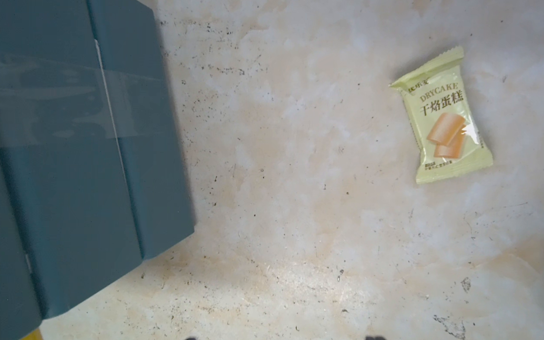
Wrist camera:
Looking at this photo, what's the depth of the point at (463, 77)? Answer in centimeters. Return JSON. Answer: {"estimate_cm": 21.4}
Camera distance of the point at (166, 143)? Answer in centimeters. Return JSON. Answer: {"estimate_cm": 26.9}
i need the depth for the point at (320, 178)
Answer in centimeters. Return JSON. Answer: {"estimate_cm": 25.8}
Give me the range from the camera to the point at (321, 255). Answer in centimeters. Return JSON. Answer: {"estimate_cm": 26.8}
What's the length of the vector from the point at (166, 143) to the point at (287, 158)? Answer in centimeters. Return JSON. Answer: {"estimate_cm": 11.1}
Depth reading at the point at (235, 42)? Answer in centimeters. Return JSON. Answer: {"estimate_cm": 26.5}
